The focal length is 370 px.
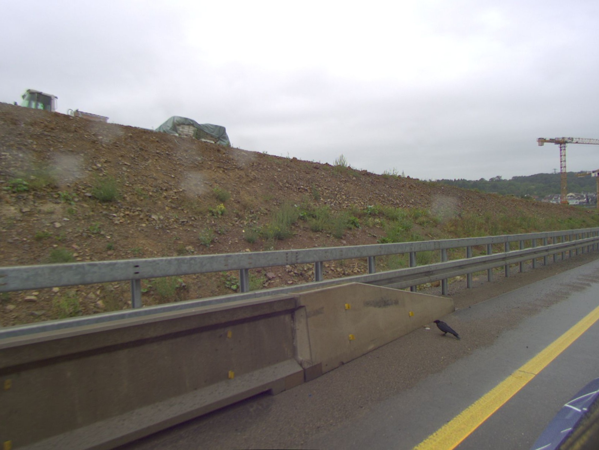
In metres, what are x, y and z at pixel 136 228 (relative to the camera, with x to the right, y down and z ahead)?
(-3.82, 0.08, 8.48)

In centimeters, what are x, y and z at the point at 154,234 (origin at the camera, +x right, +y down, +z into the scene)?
(-343, 23, 858)

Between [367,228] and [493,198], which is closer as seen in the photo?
[367,228]

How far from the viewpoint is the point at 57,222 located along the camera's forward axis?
7441mm

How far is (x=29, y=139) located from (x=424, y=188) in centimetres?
2265

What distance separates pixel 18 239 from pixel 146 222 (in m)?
2.79

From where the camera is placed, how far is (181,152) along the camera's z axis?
45.8 ft

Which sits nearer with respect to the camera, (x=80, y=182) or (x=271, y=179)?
(x=80, y=182)

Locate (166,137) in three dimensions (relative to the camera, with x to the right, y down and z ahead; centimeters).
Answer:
(-525, -331, 1435)

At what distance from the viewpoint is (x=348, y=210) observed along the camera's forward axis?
13.5 m

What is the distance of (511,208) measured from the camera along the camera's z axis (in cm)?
3388

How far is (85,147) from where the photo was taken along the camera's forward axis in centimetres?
1081

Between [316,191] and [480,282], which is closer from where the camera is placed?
[480,282]

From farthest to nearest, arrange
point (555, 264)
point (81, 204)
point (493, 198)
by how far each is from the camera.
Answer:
1. point (493, 198)
2. point (555, 264)
3. point (81, 204)

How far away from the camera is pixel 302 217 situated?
44.0ft

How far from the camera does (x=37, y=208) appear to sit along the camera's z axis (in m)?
7.66

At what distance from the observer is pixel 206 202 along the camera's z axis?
37.5ft

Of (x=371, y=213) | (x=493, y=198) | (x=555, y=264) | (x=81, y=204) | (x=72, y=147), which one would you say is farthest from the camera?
(x=493, y=198)

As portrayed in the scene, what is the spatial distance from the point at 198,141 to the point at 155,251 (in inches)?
332

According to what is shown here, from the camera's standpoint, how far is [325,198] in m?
16.1

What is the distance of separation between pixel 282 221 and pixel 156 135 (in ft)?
21.5

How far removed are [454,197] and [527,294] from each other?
21792 millimetres

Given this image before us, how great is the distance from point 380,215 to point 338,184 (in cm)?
260
